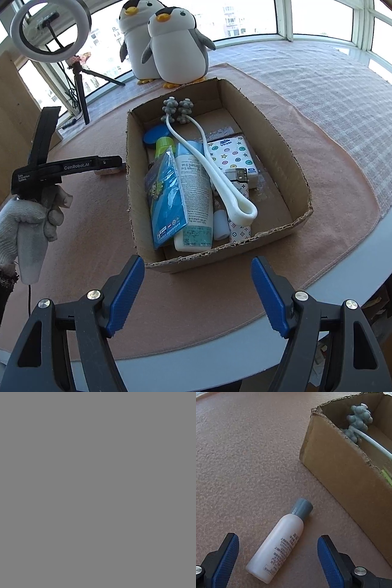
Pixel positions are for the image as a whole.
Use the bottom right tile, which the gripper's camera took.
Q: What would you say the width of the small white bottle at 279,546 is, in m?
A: 0.021 m
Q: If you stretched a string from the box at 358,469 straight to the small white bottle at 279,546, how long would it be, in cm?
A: 8.0 cm
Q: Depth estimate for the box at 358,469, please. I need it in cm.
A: 11.3 cm
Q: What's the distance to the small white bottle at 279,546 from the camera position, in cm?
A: 11.7 cm
